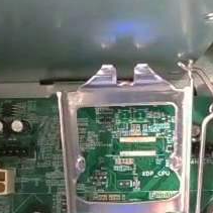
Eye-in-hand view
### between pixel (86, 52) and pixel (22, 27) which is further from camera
pixel (86, 52)

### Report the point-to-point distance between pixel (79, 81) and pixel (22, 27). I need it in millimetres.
68

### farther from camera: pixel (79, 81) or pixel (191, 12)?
pixel (79, 81)

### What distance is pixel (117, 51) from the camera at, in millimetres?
130

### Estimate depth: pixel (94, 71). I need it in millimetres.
158

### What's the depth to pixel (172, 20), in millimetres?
104

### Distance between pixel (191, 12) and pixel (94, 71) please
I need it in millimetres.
65

